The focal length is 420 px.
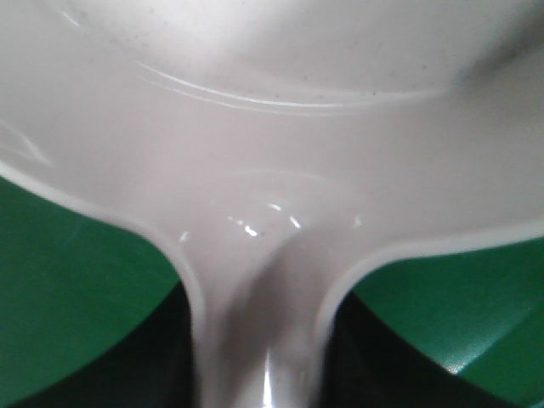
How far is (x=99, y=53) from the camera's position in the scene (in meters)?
0.118

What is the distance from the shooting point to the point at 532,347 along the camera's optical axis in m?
0.189

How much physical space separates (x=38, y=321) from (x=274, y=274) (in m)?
0.193

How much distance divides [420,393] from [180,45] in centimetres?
10.1

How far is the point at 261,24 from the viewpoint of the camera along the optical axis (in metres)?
0.114

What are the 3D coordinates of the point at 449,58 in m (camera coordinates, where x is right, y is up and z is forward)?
(0.051, 0.034, 0.113)

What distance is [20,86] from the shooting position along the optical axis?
10.3 cm

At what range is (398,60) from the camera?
4.55 inches

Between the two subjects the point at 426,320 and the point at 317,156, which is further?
the point at 426,320

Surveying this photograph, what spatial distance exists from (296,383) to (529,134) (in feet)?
0.262

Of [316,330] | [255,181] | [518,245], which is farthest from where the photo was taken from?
[518,245]

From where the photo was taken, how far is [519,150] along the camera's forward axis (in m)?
0.101

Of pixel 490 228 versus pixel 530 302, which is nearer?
pixel 490 228

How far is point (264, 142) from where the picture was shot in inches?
4.77

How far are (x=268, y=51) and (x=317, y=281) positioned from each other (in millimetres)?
64

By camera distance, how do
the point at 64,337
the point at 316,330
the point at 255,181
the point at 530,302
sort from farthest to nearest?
the point at 64,337 → the point at 530,302 → the point at 255,181 → the point at 316,330

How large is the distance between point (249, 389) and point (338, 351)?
29 mm

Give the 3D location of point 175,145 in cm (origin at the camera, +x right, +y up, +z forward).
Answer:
(-2.3, 1.1, 11.5)

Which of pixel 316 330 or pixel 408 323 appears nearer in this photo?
pixel 316 330

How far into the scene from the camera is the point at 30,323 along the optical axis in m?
0.238

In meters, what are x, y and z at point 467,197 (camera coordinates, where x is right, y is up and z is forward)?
(0.049, -0.003, 0.101)

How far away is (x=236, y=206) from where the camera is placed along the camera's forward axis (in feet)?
0.364

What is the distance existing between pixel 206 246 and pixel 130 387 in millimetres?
48
